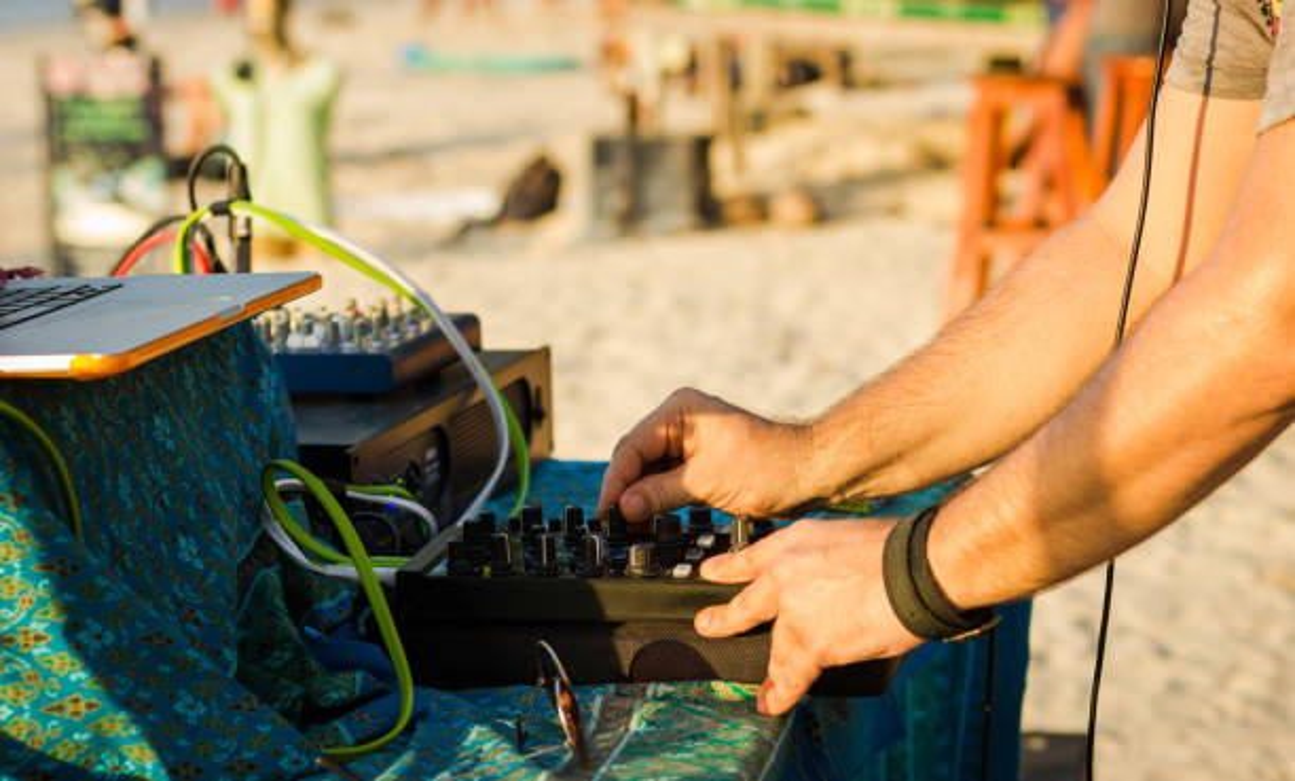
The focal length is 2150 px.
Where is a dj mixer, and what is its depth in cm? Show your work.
Position in the image: (585, 604)
Edges: (398, 591), (898, 663)
Size in pixels = √((898 - 398)² + (663 - 591)²) = 505 px
Real size ≈ 28.7 cm
Distance from the camera = focal length · real size / size in pixels = 2150 · 28.7 / 505 = 122.2 cm
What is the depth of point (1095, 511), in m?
1.133
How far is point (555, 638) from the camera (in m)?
1.222
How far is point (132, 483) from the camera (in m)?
1.157
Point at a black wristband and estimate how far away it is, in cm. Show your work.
Position in the image: (923, 587)
Edges: (891, 530), (953, 638)
Size in pixels = √((953 - 891)² + (638 - 530)²) = 125 px
Real size ≈ 6.7 cm
Distance from the camera = focal length · real size / size in pixels = 2150 · 6.7 / 125 = 115.2 cm
